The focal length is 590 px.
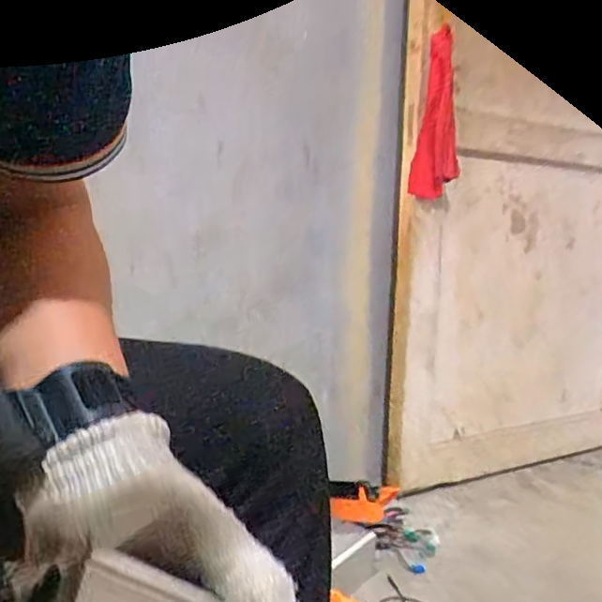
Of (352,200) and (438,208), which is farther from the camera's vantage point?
(352,200)

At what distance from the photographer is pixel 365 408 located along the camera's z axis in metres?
1.356

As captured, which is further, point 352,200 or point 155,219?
point 352,200

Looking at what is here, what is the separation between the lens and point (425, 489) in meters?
1.299

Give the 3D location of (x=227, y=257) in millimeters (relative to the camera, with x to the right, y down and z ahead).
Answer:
(-143, -84, 1136)

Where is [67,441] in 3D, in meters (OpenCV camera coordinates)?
(-0.107, 0.064, 0.268)

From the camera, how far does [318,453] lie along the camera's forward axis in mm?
384

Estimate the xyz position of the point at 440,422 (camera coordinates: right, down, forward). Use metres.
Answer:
(0.310, 0.270, 1.306)

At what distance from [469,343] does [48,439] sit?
3.774 feet

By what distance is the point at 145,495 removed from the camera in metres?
0.251

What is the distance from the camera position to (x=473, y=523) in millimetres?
1240

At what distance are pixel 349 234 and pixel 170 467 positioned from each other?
3.737 feet

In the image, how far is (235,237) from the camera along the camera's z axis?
1.143 m

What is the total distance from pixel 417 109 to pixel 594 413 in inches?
43.05

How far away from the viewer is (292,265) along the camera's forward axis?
4.063 feet

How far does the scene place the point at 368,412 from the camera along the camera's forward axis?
1358mm

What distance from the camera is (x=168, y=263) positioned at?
107.5 cm

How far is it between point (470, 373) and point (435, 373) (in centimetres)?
10.4

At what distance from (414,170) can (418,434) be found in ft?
1.907

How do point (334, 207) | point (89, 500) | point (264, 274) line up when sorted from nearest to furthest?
point (89, 500) → point (264, 274) → point (334, 207)

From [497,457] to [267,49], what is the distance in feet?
3.243

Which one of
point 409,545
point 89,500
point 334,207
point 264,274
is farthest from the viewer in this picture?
point 334,207

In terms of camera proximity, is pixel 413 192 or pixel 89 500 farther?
pixel 413 192
